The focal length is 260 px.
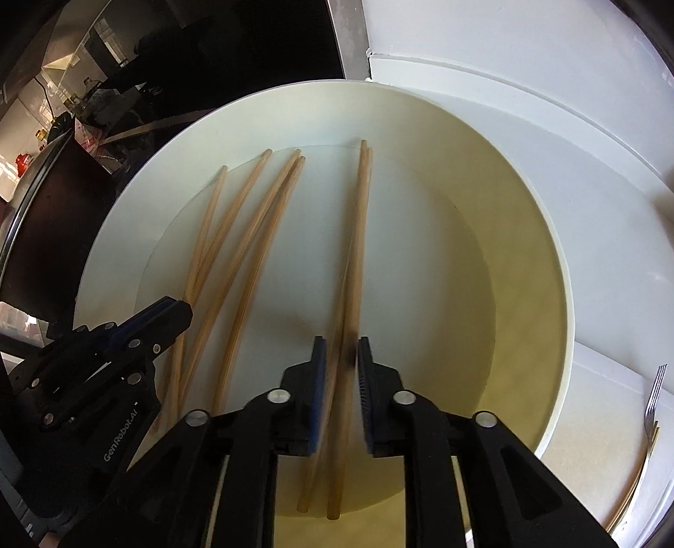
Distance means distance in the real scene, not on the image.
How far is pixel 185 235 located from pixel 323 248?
0.120 meters

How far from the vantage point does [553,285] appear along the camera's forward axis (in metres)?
0.078

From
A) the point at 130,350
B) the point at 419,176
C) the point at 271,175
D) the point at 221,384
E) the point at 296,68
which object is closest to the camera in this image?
the point at 130,350

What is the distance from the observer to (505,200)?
10.5 centimetres

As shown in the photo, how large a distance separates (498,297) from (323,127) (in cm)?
16.5

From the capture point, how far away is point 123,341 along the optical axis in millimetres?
94

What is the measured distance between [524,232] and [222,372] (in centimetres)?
17.7

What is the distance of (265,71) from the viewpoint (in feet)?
0.738

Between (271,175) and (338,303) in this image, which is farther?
(271,175)

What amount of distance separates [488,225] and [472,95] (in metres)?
0.216

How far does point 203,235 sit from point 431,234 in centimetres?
16.0

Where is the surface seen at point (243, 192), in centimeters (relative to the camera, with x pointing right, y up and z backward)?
(-7.1, 6.2, -18.5)

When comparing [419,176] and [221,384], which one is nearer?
[221,384]

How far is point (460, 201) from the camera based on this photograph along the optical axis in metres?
0.146

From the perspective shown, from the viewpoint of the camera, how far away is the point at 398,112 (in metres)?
0.138

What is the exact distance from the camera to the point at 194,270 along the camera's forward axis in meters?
0.167

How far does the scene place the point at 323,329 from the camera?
0.459 ft

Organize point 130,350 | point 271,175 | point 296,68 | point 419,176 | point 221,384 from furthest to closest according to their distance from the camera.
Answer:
point 296,68 → point 271,175 → point 419,176 → point 221,384 → point 130,350

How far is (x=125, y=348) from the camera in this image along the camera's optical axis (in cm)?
9.2

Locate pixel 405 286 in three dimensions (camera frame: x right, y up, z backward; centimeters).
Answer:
(3.8, -0.6, -14.2)

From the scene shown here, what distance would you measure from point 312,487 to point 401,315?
0.108 m

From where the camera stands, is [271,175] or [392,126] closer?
[392,126]

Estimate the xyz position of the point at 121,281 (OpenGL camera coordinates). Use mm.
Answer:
(-177, -4, -162)
